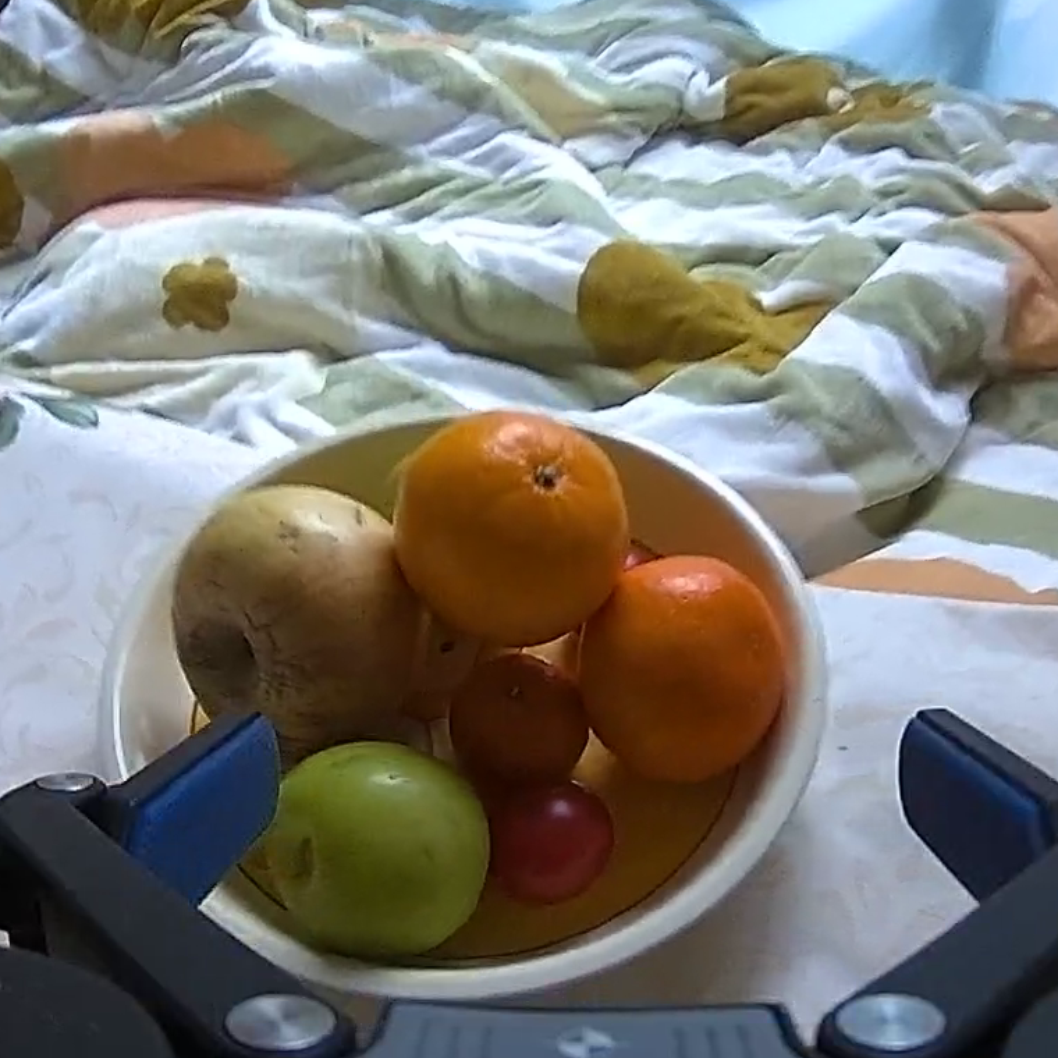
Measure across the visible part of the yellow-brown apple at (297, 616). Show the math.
Physical span ~ 7.6 cm
Edges: (184, 549), (444, 704)
Span in the image = sqrt((444 - 184)**2 + (704 - 549)**2) = 303 px
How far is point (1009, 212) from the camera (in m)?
0.814
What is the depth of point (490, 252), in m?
0.735
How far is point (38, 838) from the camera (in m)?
0.077
